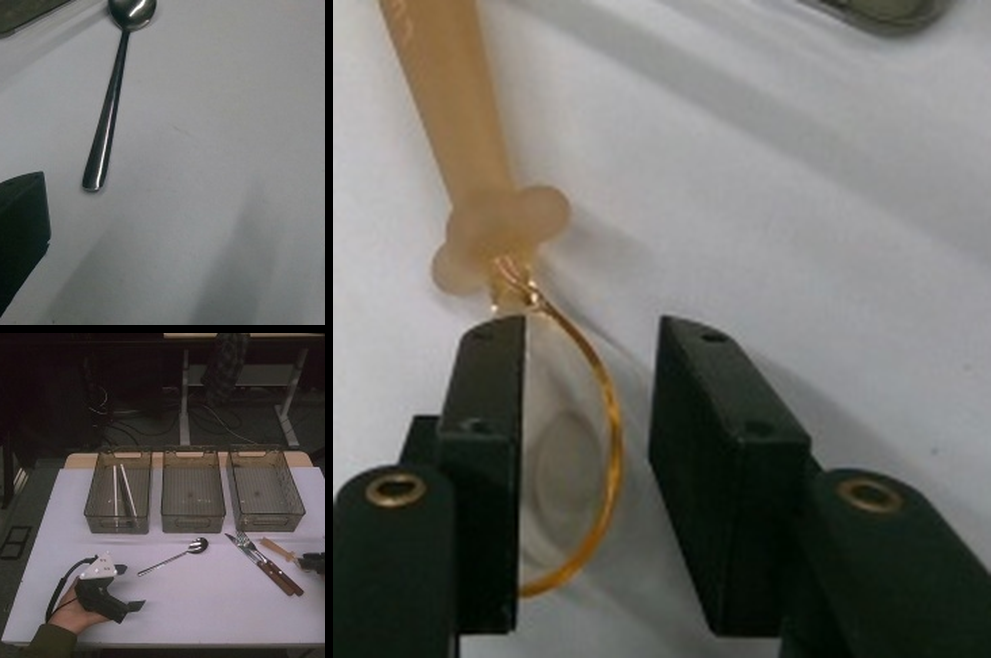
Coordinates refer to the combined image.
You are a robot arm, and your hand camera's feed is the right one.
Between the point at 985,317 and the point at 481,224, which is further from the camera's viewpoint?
the point at 985,317

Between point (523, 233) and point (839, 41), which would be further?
point (839, 41)

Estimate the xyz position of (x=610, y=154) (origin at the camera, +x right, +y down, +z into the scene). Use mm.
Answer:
(-9, -31, 129)

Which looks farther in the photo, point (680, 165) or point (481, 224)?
point (680, 165)

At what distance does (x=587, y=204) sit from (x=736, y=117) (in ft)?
0.10

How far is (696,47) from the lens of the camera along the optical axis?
0.14m

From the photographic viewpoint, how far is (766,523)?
2.86 inches

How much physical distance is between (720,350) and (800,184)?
0.05 metres

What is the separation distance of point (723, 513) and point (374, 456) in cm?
6.2

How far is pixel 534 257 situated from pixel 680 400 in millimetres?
38

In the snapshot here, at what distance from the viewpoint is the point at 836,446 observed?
0.11 m

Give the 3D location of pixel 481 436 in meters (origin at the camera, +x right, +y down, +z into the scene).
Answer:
(-0.017, 0.010, 0.068)

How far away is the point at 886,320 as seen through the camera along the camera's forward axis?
12.2 cm

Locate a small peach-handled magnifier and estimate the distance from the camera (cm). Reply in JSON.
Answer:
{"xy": [457, 107], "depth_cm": 10.8}

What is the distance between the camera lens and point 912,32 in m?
0.14

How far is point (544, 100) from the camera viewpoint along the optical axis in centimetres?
13.2

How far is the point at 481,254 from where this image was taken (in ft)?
0.34

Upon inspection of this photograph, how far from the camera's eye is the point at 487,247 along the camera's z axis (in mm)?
101
